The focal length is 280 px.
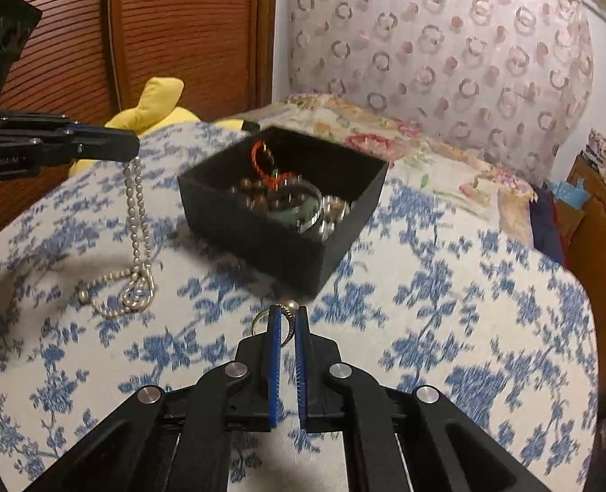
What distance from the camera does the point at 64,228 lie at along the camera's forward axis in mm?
224

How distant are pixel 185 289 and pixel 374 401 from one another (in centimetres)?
16.2

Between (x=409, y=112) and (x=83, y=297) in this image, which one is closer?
(x=83, y=297)

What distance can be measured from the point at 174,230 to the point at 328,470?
8.71 inches

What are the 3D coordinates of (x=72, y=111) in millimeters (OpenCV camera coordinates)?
(-690, -413, 553)

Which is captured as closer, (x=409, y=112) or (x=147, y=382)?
(x=147, y=382)

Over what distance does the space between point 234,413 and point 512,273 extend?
0.914ft

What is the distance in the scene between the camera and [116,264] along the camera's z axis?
0.654 feet

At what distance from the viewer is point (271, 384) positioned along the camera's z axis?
76 mm

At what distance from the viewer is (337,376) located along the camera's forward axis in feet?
0.250

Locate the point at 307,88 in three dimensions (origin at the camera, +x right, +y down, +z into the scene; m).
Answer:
(0.050, -1.286, 2.026)

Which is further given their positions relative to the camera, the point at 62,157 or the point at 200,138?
the point at 200,138

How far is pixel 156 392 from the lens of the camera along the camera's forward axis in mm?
63

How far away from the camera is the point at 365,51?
1624 millimetres

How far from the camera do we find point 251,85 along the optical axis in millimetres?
1214

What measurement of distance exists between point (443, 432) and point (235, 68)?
1363mm

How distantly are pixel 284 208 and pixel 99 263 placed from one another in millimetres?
172

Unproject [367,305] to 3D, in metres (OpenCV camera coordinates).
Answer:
(0.046, 0.042, 0.192)

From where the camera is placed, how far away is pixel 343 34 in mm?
1607

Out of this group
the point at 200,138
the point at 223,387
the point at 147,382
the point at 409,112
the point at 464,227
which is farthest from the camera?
the point at 409,112

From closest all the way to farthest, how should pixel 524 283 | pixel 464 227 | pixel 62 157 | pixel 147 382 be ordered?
pixel 62 157 < pixel 147 382 < pixel 524 283 < pixel 464 227

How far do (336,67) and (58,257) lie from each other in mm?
2169

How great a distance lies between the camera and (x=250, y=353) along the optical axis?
0.090 m
